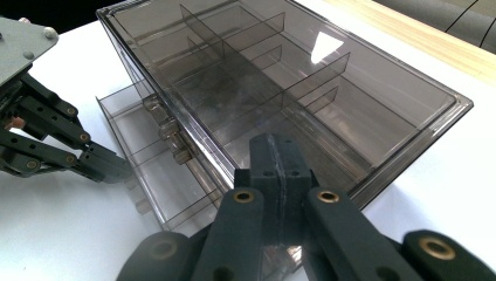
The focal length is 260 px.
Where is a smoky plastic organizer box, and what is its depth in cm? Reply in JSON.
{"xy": [326, 47], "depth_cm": 20.3}
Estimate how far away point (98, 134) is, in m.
0.264
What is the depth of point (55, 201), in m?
0.224
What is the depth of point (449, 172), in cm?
22.1
